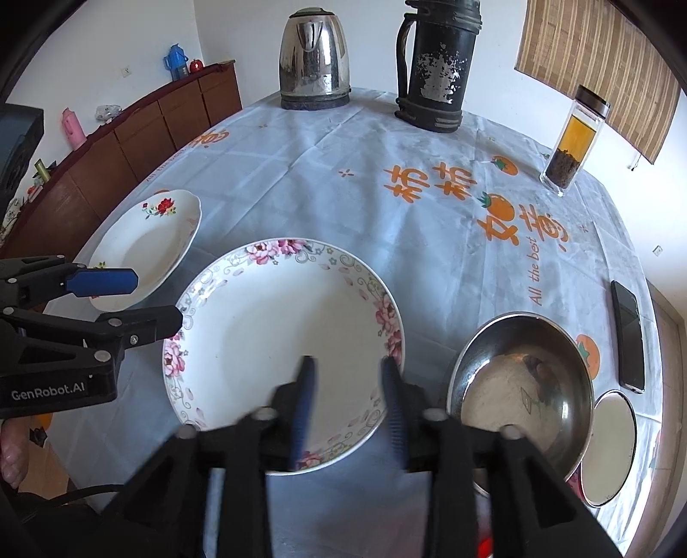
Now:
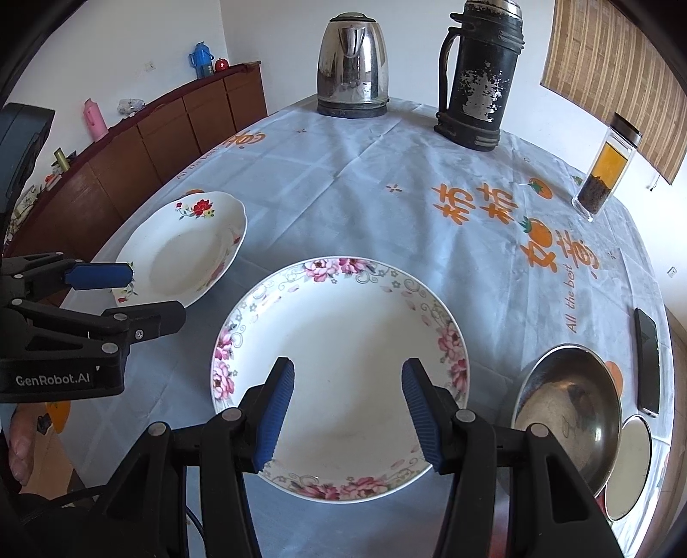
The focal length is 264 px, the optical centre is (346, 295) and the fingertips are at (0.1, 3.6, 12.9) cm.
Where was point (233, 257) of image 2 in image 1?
[188, 248]
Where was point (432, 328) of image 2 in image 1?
[369, 302]
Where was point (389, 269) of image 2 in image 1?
[325, 246]
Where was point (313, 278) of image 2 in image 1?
[256, 261]
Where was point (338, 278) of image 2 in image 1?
[279, 260]
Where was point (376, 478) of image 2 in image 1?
[312, 452]
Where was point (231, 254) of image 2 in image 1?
[186, 246]
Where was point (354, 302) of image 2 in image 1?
[295, 281]
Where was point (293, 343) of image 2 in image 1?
[240, 323]
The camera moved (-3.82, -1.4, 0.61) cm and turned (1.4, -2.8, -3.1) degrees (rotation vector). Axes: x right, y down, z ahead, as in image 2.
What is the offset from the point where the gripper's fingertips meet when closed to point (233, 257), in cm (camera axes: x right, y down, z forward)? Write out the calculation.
Same point in image 1: (188, 248)
Lens distortion: too large to triangulate
Estimated depth ≈ 21.9 cm
Right of the camera ≈ -10.0 cm
Down from the camera ≈ -3.4 cm
From the fingertips = (right, down, depth) − fingertips = (-10.0, -3.4, 21.9) − (0.1, 3.6, 12.9) = (-10.1, -7.0, 9.0) cm
If I closed now, would that point be between the fingertips? no
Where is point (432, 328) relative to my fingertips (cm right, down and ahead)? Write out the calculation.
Same point in image 1: (369, 302)
Lens distortion: too large to triangulate
Estimated depth ≈ 18.8 cm
Right of the camera ≈ 6.4 cm
Down from the camera ≈ 2.4 cm
From the fingertips = (right, down, depth) − fingertips = (6.4, 2.4, 18.8) − (0.1, 3.6, 12.9) = (6.3, -1.2, 5.9) cm
If I closed now, would that point be between the fingertips? no
